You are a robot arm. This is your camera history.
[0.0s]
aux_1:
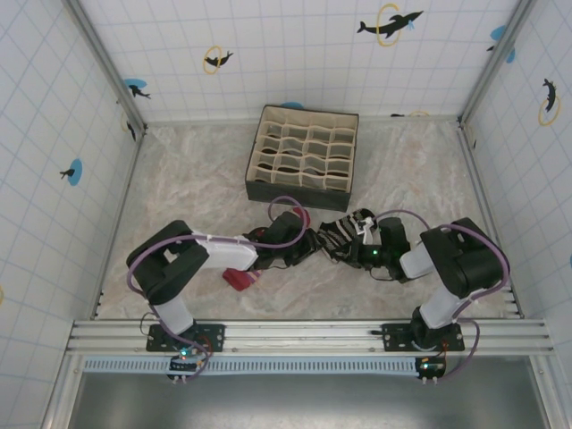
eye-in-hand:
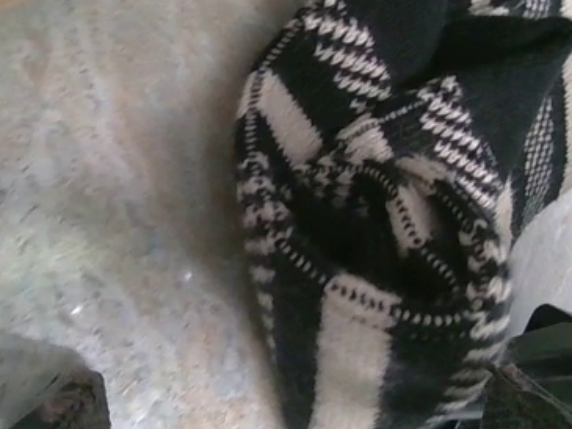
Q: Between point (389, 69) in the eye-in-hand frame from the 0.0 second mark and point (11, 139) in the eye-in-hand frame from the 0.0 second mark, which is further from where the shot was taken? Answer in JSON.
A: {"estimate": "point (389, 69) in the eye-in-hand frame from the 0.0 second mark"}
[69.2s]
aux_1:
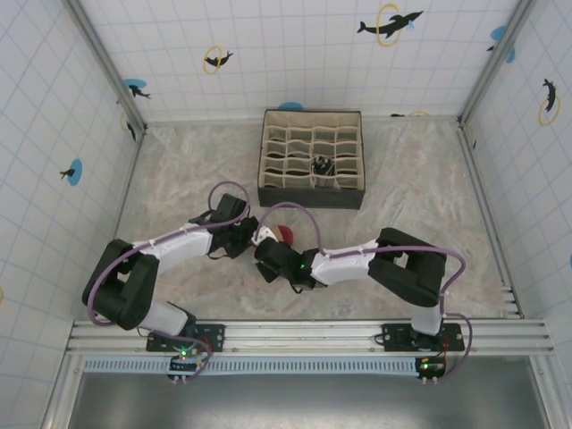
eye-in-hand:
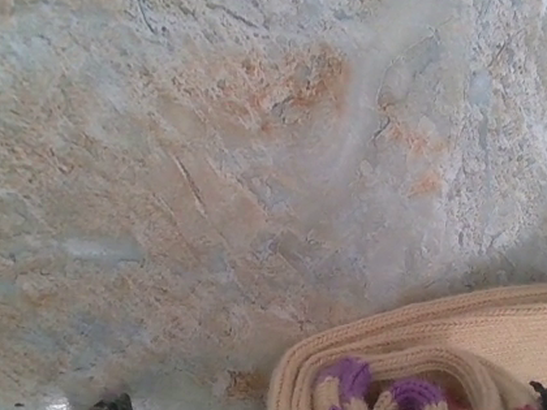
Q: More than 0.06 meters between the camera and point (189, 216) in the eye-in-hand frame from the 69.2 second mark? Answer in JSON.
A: {"estimate": true}
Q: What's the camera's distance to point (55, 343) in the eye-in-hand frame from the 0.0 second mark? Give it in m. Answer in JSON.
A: {"estimate_m": 0.092}
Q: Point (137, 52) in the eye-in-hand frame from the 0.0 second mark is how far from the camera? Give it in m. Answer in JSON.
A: {"estimate_m": 0.090}
